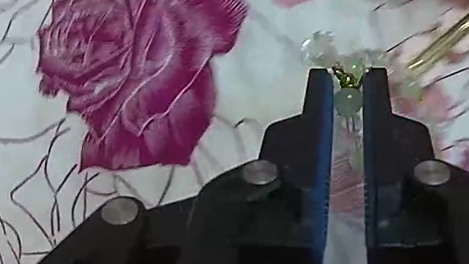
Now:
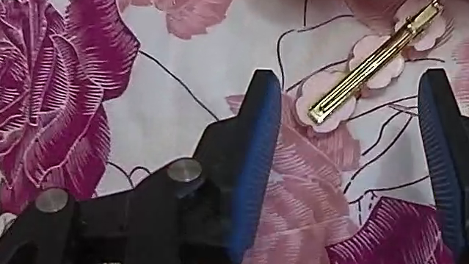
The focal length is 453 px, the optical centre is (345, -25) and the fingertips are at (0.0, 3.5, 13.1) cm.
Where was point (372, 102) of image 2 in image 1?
[458, 65]
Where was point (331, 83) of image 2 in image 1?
[424, 46]
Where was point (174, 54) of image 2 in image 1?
[279, 19]
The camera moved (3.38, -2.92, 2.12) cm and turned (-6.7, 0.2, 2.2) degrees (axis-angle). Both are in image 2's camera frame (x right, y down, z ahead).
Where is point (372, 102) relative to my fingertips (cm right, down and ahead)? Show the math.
In image 1: (458, 65)
Lens distortion: small
With the camera's turn undone = (458, 65) rotated by (6.7, -0.2, -2.2) degrees = (457, 7)
Parallax in y = 7 - 102 = -95 px
Pixels from centre = 7 - (-25) = 32 px
Depth = (focal length · move down - pixels from centre · move ahead) / parallax = (453 · (-2.92) - 32 · 2.12) / (-95) = (-1322.76 - 67.84) / (-95) = -1390.6 / (-95) = 14.6 cm
Right of the camera = (x - centre x) · depth / focal length = (372 - 345) · 14.6 / 453 = 0.9 cm
Down from the camera = (y - centre y) · depth / focal length = (102 - (-25)) · 14.6 / 453 = 4.1 cm
From the fingertips = (right, down, depth) - fingertips = (0.9, 4.1, 14.6) - (0.0, 3.5, 13.1) = (0.9, 0.6, 1.5) cm
Would the fingertips close on that exact spot? maybe
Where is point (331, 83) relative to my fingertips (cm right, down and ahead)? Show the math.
In image 1: (424, 46)
Lens distortion: small
With the camera's turn undone = (424, 46) rotated by (6.7, -0.2, -2.2) degrees = (423, -11)
Parallax in y = -11 - 83 = -94 px
Pixels from centre = -11 - (-25) = 14 px
Depth = (focal length · move down - pixels from centre · move ahead) / parallax = (453 · (-2.92) - 14 · 2.12) / (-94) = (-1322.76 - 29.68) / (-94) = -1352.44 / (-94) = 14.4 cm
Right of the camera = (x - centre x) · depth / focal length = (331 - 345) · 14.4 / 453 = -0.4 cm
Down from the camera = (y - centre y) · depth / focal length = (83 - (-25)) · 14.4 / 453 = 3.4 cm
From the fingertips = (right, down, depth) - fingertips = (-0.4, 3.4, 14.4) - (0.0, 3.5, 13.1) = (-0.4, -0.1, 1.3) cm
Would the fingertips close on that exact spot? maybe
